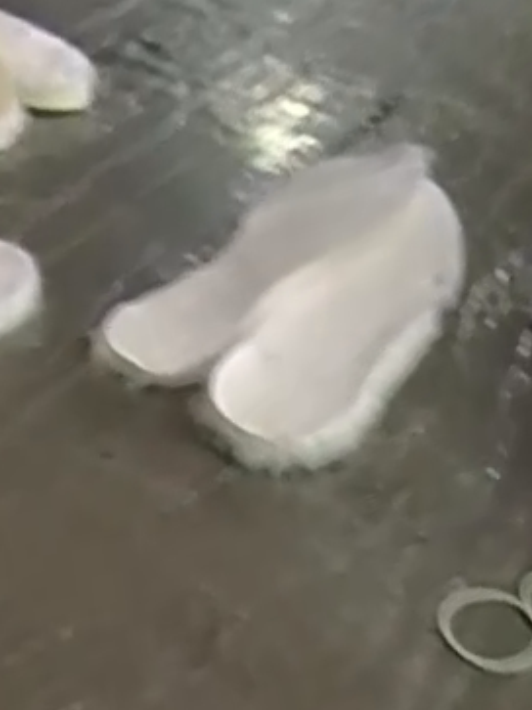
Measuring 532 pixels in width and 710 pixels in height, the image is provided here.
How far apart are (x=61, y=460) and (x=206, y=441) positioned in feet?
0.222

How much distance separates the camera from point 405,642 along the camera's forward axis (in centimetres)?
44.9

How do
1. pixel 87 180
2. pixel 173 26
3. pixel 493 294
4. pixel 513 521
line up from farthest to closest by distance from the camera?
1. pixel 173 26
2. pixel 87 180
3. pixel 493 294
4. pixel 513 521

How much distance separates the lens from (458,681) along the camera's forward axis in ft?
1.427

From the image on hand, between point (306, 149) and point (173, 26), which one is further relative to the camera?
point (173, 26)

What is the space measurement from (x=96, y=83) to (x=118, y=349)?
0.322m

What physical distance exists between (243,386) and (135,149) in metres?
0.283

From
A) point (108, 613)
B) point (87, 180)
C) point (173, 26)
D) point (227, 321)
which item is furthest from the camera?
point (173, 26)

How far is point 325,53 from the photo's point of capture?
930 mm

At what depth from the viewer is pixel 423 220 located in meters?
0.663

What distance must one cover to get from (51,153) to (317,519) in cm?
37.1

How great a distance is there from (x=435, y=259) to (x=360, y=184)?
0.088 metres

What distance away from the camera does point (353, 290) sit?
0.616m

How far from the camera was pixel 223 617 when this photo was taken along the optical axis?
453mm

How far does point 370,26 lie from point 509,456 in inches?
23.43

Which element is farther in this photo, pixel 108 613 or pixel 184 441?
pixel 184 441

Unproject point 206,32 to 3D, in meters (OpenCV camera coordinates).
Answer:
(-0.047, -0.250, 0.923)

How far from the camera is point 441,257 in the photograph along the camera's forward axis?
0.643m

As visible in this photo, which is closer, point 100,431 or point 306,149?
point 100,431

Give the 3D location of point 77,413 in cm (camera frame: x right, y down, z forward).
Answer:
(-9.0, 2.8, 54.9)

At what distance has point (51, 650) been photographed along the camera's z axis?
43.0cm

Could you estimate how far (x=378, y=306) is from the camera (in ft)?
1.989

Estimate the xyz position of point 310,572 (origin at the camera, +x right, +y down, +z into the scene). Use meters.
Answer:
(0.018, 0.091, 0.478)
